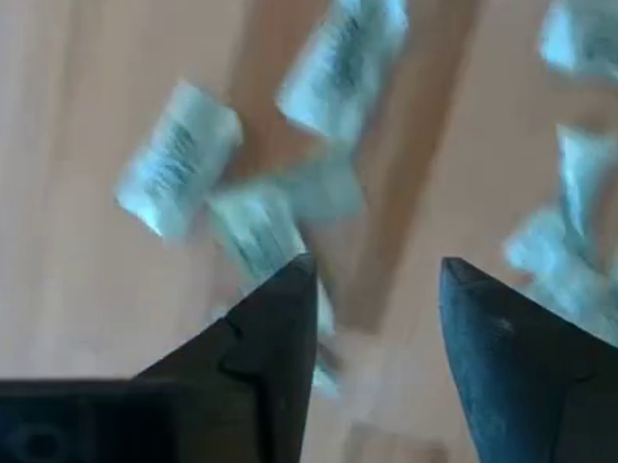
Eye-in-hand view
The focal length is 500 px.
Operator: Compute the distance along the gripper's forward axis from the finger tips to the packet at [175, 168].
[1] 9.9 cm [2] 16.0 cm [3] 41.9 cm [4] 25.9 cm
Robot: 1
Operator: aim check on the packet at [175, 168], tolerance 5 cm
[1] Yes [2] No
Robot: 2
